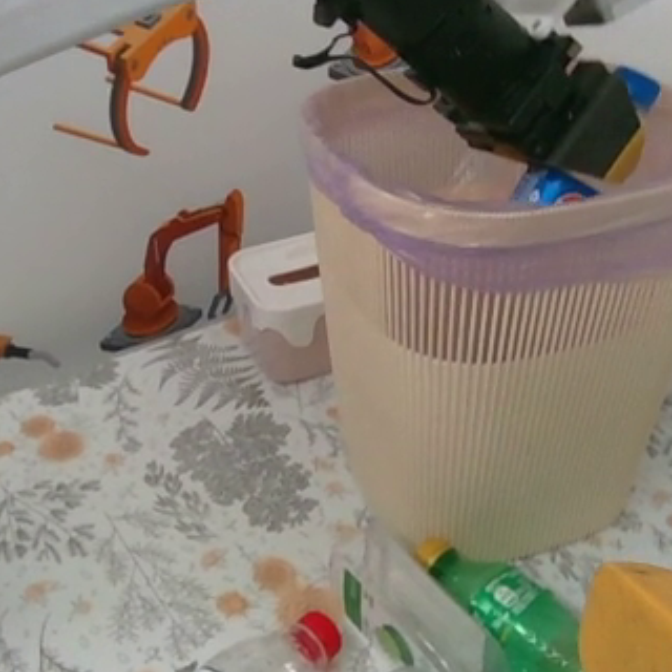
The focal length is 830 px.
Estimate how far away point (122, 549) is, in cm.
64.0
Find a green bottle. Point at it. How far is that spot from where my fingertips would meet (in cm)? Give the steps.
Where the fingertips would meet: at (265, 606), depth ~ 9.4 cm
Green bottle: at (532, 622), depth ~ 49.7 cm
Ahead = object depth - fingertip depth = 49.7 - 9.4 = 40.3 cm
Right of the fingertips ~ 16.4 cm
Down from the fingertips ~ 15.8 cm
Total distance = sqrt(ahead**2 + right**2 + down**2) = sqrt(40.3**2 + 16.4**2 + 15.8**2) = 46.3 cm
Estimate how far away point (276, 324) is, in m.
0.76
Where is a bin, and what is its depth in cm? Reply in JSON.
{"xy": [507, 337], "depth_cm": 46.2}
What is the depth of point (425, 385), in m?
0.49
